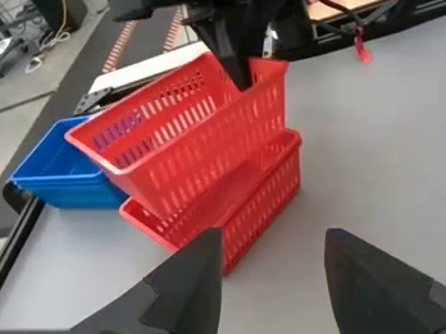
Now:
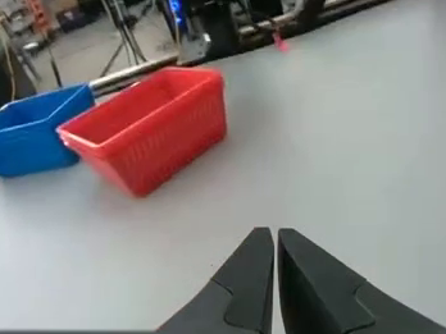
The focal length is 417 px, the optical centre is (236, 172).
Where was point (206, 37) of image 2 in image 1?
[275, 35]
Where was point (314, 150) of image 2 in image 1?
hidden
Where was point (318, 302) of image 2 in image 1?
on the gripper
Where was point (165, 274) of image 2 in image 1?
out of view
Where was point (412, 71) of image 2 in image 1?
out of view
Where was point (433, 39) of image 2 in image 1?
out of view
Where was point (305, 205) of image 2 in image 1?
out of view
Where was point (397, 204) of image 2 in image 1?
out of view
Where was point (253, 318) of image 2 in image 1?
on the gripper
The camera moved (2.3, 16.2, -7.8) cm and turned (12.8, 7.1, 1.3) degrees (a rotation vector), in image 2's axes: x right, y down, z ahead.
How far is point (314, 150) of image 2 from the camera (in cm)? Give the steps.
Same point in image 1: hidden, so can't triangulate
Depth by eye ≈ 37.6 cm
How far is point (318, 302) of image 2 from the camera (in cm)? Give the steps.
Same point in image 1: it moves with the camera, so can't triangulate
Depth by eye ≈ 6.8 cm
